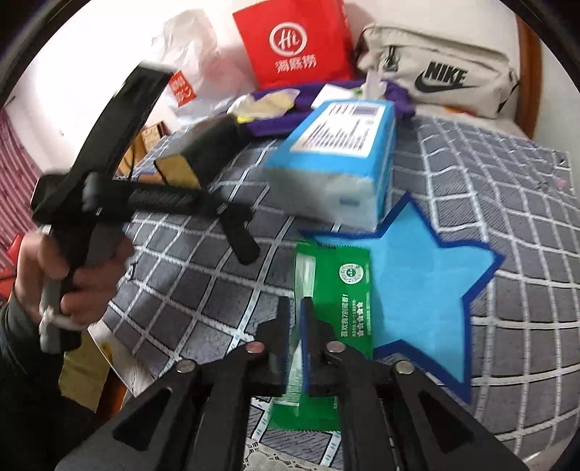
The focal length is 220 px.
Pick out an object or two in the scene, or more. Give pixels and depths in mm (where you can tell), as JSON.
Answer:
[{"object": "Nike pouch", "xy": [442, 76]}, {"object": "strap", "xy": [241, 243], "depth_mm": 190}, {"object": "blue star-shaped mat", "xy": [424, 286], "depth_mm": 129}, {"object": "green packet", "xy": [341, 301], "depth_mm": 138}, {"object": "red bag", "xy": [294, 40]}]

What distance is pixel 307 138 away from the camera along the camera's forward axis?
172 millimetres

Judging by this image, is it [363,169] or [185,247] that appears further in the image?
[185,247]

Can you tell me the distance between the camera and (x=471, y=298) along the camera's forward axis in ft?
0.36

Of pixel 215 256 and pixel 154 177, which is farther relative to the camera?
pixel 154 177

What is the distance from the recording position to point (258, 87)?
469mm

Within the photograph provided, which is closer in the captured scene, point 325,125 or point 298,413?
point 298,413

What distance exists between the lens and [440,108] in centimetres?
30.3

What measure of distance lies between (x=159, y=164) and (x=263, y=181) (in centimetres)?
15.7

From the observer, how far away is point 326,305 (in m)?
0.14

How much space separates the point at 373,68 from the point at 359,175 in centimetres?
40.9

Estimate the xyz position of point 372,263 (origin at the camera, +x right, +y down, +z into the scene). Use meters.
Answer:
(0.055, 0.012, 0.152)

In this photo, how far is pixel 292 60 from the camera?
1.190ft

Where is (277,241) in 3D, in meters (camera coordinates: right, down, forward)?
(-0.014, -0.004, 0.185)

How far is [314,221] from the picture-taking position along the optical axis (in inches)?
7.54

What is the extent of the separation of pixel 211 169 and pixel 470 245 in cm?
30.3

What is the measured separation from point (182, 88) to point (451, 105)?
0.61 metres

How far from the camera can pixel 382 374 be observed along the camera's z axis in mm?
67
